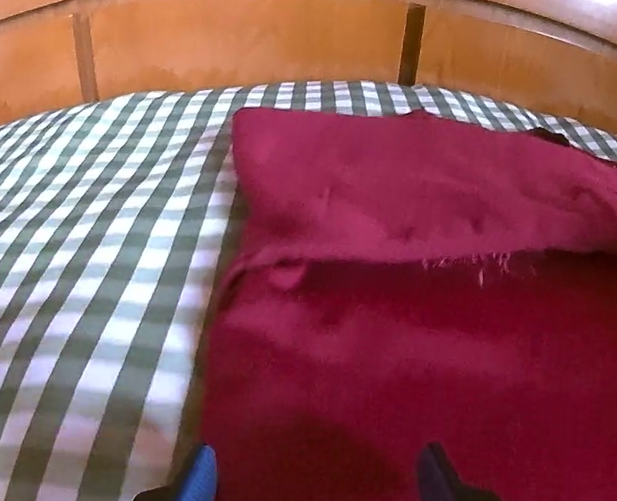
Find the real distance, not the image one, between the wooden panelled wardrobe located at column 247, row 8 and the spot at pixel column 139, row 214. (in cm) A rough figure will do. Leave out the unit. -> 27
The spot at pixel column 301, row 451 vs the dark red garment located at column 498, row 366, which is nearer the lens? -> spot at pixel column 301, row 451
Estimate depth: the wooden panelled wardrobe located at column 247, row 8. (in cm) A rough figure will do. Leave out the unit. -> 40
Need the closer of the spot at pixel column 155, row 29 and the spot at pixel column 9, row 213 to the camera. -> spot at pixel column 9, row 213
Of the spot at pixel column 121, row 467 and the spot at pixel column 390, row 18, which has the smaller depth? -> spot at pixel column 121, row 467
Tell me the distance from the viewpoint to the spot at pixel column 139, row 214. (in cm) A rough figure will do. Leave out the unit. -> 26
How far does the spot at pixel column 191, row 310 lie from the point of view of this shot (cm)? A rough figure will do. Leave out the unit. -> 19
